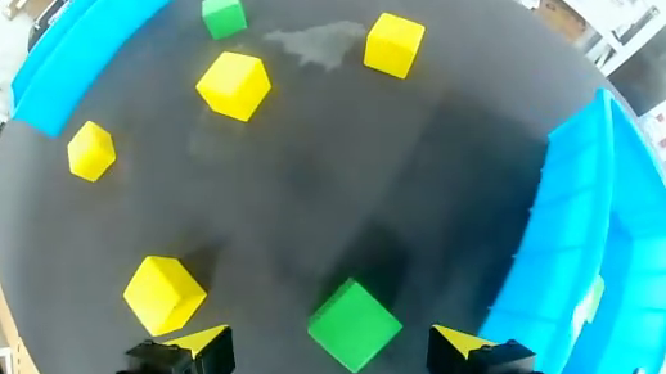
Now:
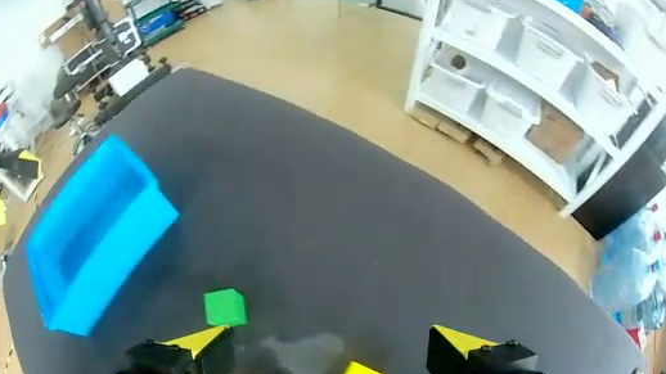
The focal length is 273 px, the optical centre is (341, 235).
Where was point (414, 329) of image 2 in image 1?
[442, 26]
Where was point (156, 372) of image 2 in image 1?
on the gripper
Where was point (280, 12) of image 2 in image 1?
out of view
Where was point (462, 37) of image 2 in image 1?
out of view
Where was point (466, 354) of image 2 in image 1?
on the gripper
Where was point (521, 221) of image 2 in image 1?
hidden
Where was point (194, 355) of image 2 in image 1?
on the gripper
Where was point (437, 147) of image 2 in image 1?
hidden
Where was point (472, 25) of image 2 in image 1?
out of view
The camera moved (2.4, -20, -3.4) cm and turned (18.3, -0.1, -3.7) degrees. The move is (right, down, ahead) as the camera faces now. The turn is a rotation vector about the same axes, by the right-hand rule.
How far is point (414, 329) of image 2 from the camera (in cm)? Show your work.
Match in image 1: (442, 26)
Lens distortion: too large to triangulate
Depth: about 24.5 cm
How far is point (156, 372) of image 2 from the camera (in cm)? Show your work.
Match in image 1: it moves with the camera, so can't triangulate
Depth: about 5.4 cm
